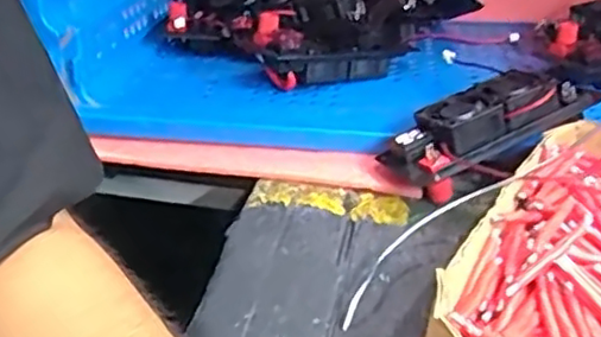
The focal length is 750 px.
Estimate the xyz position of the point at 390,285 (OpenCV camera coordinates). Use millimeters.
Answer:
(45, 59, 380)

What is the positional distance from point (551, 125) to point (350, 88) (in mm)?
155

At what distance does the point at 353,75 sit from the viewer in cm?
56.5

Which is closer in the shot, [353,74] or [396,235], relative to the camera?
[396,235]

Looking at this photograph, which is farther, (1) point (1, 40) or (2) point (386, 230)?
(2) point (386, 230)

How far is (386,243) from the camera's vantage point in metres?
0.410

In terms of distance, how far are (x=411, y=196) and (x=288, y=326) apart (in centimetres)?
13.7

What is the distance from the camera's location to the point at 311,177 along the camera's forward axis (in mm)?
475

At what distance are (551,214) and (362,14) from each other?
0.231 m

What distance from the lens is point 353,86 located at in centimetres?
56.1

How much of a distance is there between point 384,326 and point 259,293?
0.212 feet

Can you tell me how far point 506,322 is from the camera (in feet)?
1.053

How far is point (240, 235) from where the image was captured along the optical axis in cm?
41.9

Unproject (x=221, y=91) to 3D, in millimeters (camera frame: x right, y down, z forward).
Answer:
(-60, -58, 567)

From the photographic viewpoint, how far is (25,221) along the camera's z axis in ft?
0.987

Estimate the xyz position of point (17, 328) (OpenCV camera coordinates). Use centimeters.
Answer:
(-10.7, 6.0, 27.8)

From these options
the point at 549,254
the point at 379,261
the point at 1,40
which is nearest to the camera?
the point at 1,40

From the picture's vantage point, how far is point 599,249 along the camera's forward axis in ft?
1.154

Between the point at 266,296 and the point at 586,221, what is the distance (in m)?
0.157

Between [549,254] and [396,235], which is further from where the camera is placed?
[396,235]

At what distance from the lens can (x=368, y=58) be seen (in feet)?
1.849

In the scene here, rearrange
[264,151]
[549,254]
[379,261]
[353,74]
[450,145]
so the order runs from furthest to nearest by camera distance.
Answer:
[353,74] > [264,151] > [450,145] > [379,261] > [549,254]

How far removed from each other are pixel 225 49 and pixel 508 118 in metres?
0.255
